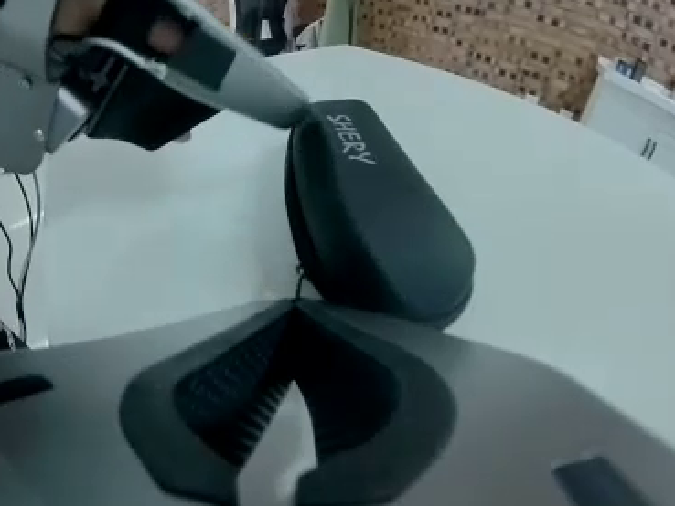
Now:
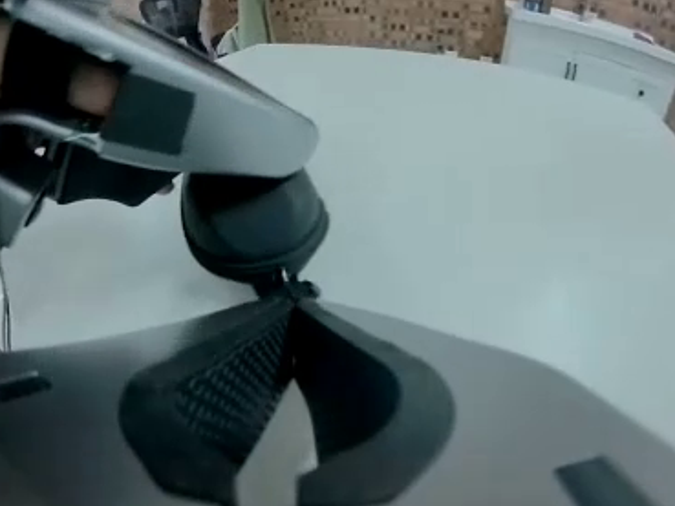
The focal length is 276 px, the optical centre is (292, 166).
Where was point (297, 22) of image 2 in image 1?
[381, 30]
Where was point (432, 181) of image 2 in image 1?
[507, 244]
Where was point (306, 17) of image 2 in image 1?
[392, 26]
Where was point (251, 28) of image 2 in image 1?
[335, 26]
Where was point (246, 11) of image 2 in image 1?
[333, 8]
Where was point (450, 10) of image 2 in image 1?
[541, 53]
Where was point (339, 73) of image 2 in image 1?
[425, 97]
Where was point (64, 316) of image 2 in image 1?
[96, 281]
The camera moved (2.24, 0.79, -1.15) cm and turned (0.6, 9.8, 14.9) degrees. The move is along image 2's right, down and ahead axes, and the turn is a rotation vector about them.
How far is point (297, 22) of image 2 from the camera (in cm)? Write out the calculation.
Match in image 1: (381, 30)
Lens distortion: too large to triangulate
Depth by eye ~ 221.3 cm
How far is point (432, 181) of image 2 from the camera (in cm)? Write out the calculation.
Match in image 1: (507, 244)
Lens distortion: too large to triangulate
Depth by eye ~ 18.8 cm
